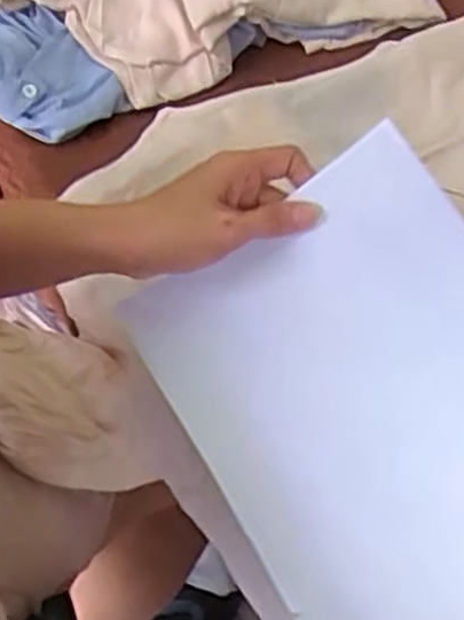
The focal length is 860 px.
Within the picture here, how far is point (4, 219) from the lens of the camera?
0.469 metres

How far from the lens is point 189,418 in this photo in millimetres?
498

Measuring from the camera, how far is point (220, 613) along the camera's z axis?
106.6 centimetres

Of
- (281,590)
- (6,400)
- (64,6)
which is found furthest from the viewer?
(64,6)

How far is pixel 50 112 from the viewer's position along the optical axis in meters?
0.658

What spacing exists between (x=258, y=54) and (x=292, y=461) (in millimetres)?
384

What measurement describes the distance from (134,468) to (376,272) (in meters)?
0.229

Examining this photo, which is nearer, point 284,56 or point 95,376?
point 95,376

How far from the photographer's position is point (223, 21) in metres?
0.674

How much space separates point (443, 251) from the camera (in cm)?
48.5

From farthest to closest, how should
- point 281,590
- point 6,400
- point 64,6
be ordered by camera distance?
point 64,6
point 6,400
point 281,590

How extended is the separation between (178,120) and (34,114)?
11.2 centimetres

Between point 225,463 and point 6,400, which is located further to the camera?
point 6,400

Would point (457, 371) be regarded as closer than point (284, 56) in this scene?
Yes

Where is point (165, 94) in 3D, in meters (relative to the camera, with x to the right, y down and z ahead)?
(-0.054, -0.175, 0.689)

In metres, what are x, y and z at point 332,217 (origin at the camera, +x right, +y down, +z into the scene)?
(0.060, -0.055, 0.508)

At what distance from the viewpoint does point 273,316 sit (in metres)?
0.509

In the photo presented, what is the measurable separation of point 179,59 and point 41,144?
0.138 meters

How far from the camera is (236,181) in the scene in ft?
1.612

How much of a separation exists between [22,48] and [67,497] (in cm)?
36.2

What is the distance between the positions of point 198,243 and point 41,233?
87 millimetres

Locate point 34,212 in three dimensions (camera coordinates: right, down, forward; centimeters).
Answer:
(-10.8, -5.4, 46.9)

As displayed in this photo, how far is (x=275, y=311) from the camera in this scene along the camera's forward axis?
0.509 m
